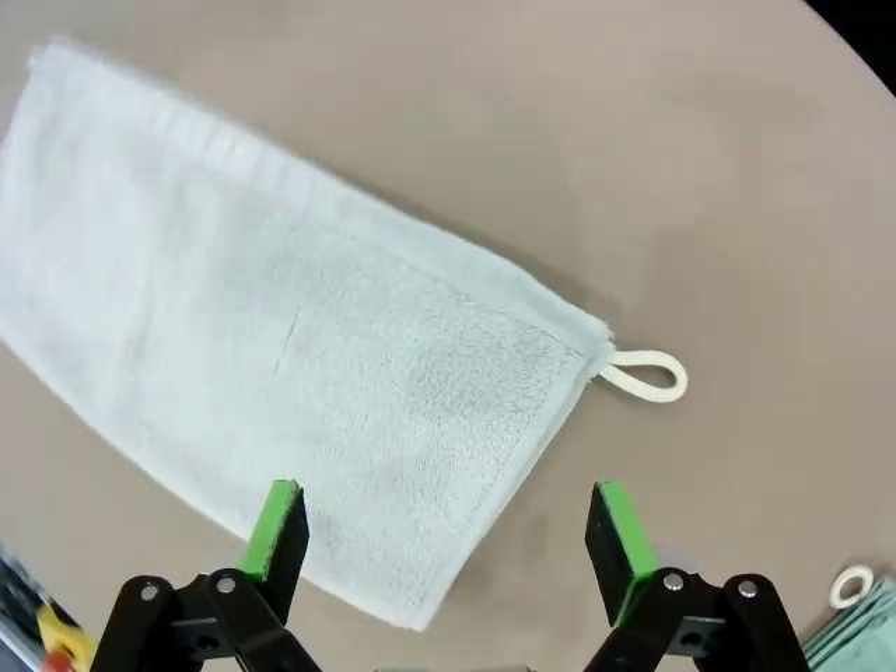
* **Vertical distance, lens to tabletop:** 0.201 m
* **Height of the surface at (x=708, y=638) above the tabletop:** 0.129 m
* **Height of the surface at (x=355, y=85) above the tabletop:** 0.000 m
